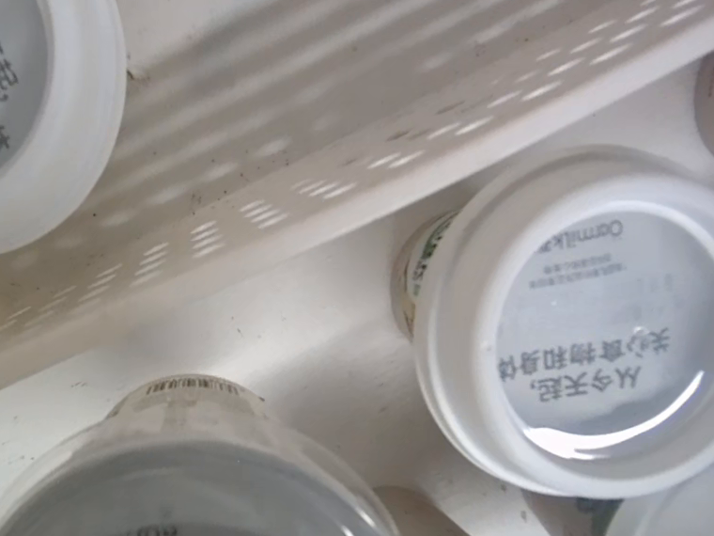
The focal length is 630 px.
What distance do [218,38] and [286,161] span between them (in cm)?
4.0

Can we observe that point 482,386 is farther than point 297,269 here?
No

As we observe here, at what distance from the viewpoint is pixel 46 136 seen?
0.111 metres

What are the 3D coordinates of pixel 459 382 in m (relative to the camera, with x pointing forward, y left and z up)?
(0.143, -0.020, -0.023)

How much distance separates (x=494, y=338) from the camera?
14.0 cm

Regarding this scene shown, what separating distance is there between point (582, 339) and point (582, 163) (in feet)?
0.118

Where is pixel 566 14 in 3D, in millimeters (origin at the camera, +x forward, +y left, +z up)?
(215, -58, 70)

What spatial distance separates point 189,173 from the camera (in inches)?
7.58

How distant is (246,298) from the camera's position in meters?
0.202

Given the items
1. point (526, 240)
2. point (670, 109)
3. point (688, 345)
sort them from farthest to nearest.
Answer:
point (670, 109) → point (688, 345) → point (526, 240)

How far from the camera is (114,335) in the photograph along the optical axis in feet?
0.378

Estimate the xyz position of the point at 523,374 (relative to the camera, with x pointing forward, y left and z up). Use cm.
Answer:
(15.4, -3.5, -2.3)

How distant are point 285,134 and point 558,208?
0.090 meters

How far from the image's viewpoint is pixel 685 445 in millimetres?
154

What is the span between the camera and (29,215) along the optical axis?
114mm

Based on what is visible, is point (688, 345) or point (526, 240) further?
point (688, 345)

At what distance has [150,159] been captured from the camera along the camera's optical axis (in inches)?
7.45

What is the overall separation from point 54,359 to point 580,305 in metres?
0.112

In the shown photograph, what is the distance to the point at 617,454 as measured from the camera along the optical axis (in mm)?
153

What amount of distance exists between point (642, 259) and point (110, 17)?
0.120 metres

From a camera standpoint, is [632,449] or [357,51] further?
[357,51]

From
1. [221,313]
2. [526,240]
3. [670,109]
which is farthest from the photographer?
[670,109]

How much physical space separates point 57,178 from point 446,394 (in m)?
0.093
